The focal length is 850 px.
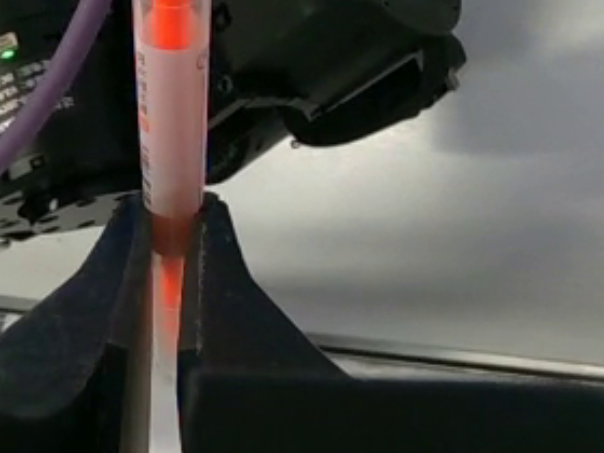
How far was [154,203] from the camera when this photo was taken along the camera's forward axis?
13.1cm

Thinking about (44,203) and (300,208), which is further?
(300,208)

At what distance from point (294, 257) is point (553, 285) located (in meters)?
0.15

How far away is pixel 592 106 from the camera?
1.409 feet

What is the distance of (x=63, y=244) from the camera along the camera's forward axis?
2.019 feet

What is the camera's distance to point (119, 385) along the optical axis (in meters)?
0.07

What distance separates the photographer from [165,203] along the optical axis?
5.12 inches

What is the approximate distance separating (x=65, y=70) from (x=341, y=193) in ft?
0.98

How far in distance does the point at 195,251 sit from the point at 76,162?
0.413 ft

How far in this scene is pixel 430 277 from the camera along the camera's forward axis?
478 millimetres

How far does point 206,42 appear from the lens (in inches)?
4.39

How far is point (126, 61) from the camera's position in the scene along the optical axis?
0.24 m

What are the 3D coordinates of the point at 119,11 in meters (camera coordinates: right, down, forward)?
(-0.056, -0.065, 0.250)

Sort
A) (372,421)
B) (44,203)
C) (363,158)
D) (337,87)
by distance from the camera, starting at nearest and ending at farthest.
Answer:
1. (372,421)
2. (44,203)
3. (337,87)
4. (363,158)

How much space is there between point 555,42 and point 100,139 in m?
0.28

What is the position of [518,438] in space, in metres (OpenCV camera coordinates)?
(0.008, 0.008, 0.035)

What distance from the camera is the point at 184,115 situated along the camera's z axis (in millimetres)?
117

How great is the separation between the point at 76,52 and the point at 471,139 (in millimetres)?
288

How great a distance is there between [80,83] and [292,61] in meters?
0.06

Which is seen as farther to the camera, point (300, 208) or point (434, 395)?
point (300, 208)

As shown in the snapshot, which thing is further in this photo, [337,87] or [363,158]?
[363,158]

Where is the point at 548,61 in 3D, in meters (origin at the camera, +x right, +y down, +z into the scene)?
(0.125, -0.084, 0.437)

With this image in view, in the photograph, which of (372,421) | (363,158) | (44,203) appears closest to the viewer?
(372,421)
